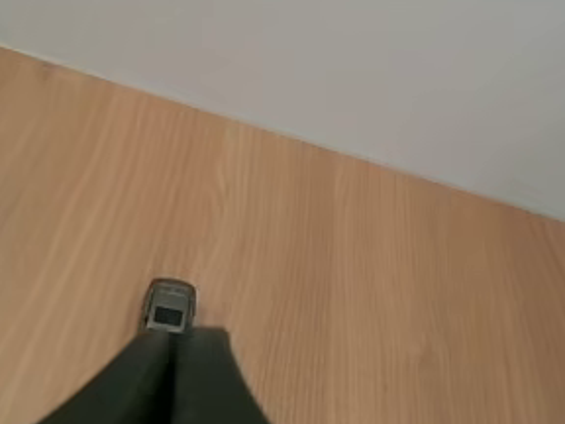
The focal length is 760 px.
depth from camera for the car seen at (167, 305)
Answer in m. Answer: The camera is 0.385 m from the car seen at (167, 305).
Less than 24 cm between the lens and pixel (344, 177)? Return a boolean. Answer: False
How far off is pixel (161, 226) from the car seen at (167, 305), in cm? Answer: The distance is about 7.4 cm.
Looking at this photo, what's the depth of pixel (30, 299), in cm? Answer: Roughly 38.3 cm.
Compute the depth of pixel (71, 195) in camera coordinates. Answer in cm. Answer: Depth: 44.0 cm.
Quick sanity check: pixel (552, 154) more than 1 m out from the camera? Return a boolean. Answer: False
